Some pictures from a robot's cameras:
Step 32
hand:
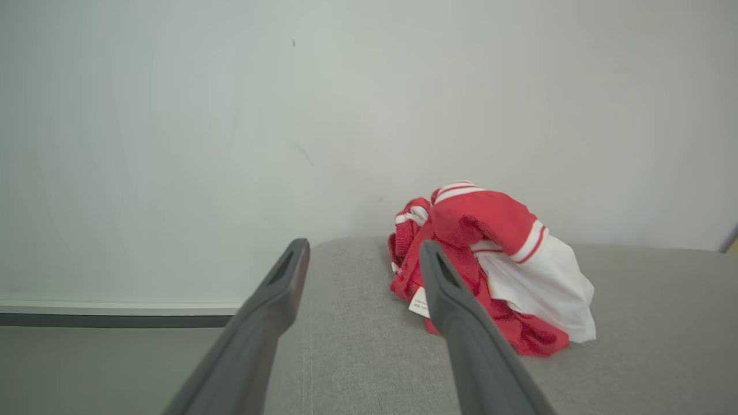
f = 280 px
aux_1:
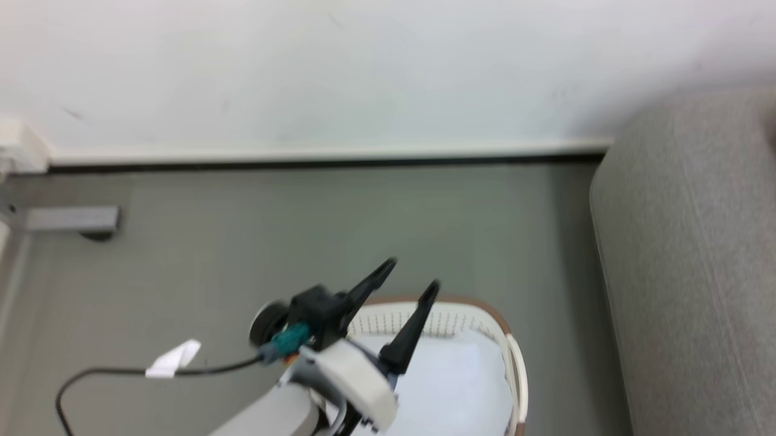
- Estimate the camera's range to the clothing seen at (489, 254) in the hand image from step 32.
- 27.9 cm
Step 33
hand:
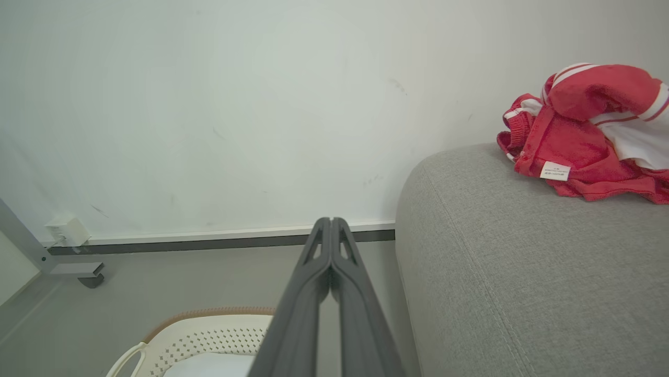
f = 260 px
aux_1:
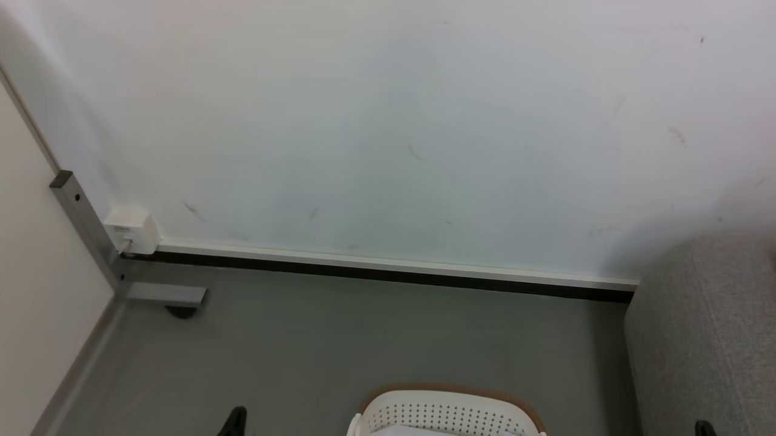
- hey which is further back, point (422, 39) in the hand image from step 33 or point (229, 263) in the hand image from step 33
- Point (229, 263) in the hand image from step 33
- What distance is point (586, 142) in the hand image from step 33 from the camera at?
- 27.5 cm
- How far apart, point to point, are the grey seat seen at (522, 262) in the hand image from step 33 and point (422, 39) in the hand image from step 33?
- 44.7 cm
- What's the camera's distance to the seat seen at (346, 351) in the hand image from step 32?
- 26.5 cm
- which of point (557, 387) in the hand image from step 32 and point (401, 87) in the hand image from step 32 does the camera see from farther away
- Point (401, 87) in the hand image from step 32
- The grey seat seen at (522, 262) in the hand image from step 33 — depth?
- 24.3 cm
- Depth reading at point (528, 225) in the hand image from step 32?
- 25.1 cm
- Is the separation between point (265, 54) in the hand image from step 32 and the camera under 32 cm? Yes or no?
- No
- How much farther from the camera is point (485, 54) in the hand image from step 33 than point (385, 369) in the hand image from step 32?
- 24.4 cm
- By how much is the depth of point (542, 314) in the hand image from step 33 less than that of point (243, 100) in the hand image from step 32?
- 23.7 cm
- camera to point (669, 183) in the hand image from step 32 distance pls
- 68.3 cm
